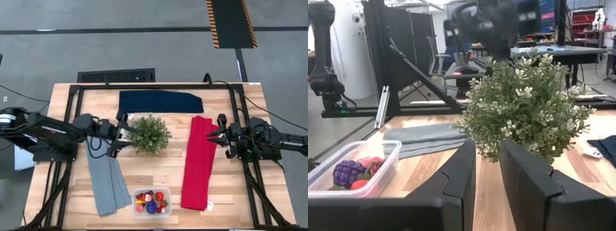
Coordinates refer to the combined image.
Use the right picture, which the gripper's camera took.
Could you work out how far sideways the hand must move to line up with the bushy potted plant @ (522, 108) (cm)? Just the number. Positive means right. 6
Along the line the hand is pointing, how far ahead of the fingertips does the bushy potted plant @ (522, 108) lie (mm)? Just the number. 181
